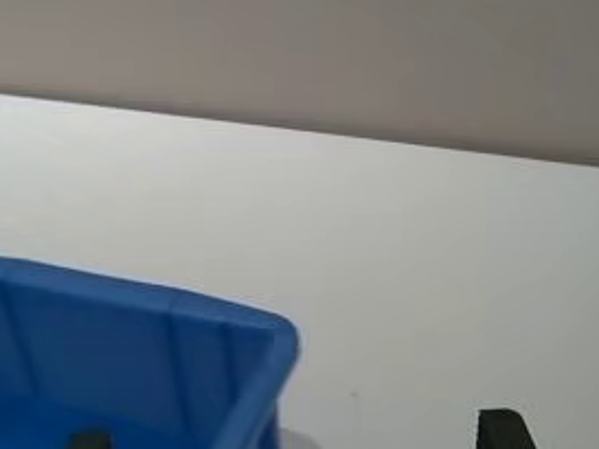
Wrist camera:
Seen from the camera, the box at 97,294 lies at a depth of 32.9 cm.
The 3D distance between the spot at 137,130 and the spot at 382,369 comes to 25.8 cm.
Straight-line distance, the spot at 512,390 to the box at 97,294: 18.2 cm.
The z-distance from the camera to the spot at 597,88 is 49.6 cm.
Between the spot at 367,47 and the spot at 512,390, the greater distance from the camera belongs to the spot at 367,47.
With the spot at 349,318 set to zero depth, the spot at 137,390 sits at -6.8 cm.
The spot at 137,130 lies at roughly 56.3 cm from the camera.
